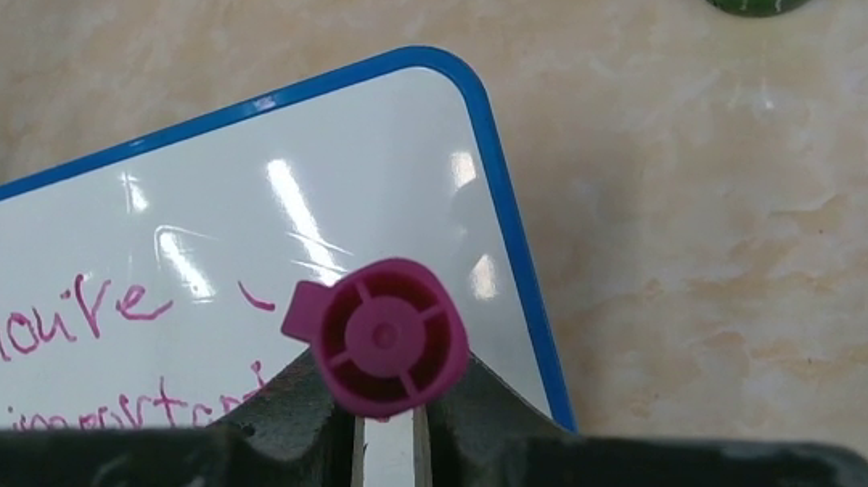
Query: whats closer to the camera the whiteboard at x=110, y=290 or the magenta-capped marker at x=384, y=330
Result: the magenta-capped marker
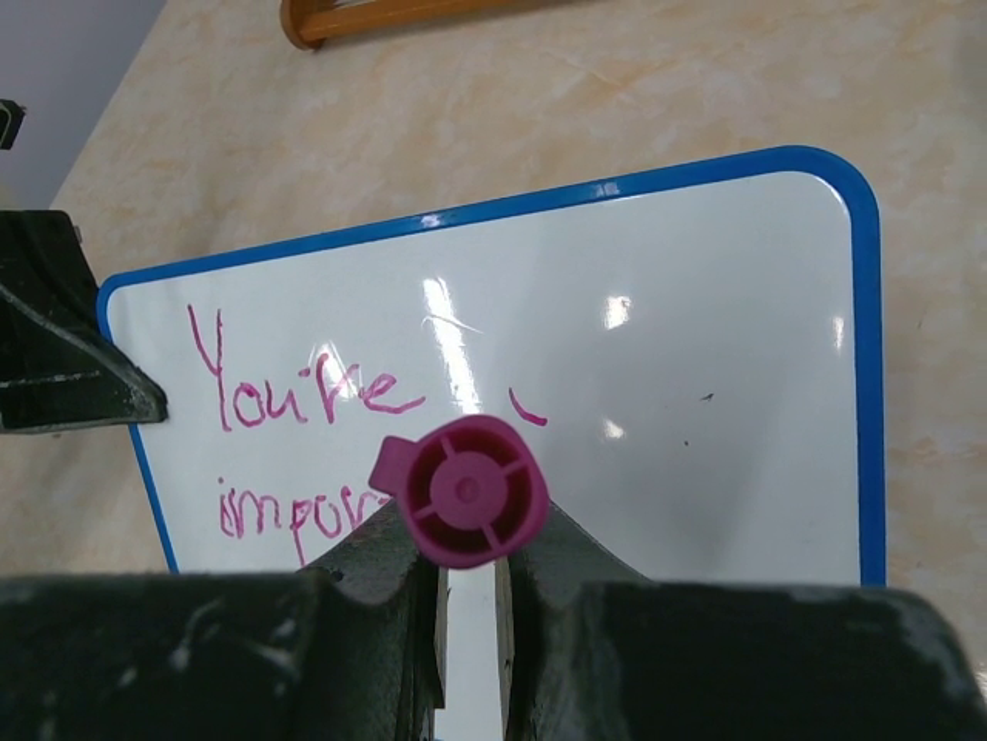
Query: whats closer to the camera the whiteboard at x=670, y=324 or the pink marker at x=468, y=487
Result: the pink marker
